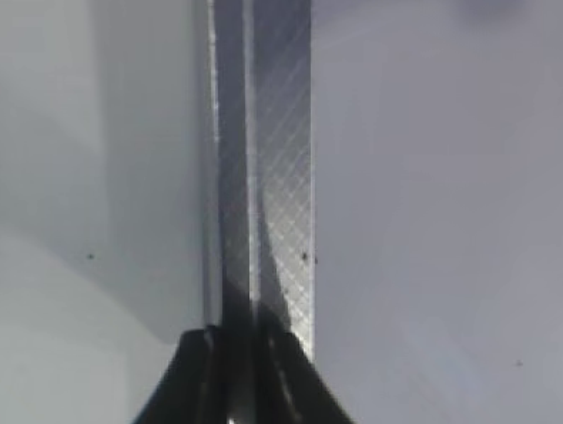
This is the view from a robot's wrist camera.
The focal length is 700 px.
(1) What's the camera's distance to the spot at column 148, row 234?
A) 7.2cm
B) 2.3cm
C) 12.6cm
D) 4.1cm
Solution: C)
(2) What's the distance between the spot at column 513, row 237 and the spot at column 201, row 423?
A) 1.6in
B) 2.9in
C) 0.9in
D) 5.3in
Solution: B)
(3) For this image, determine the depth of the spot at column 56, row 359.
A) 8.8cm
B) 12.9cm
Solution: B)
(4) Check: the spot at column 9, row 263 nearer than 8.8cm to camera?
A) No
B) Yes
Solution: A)
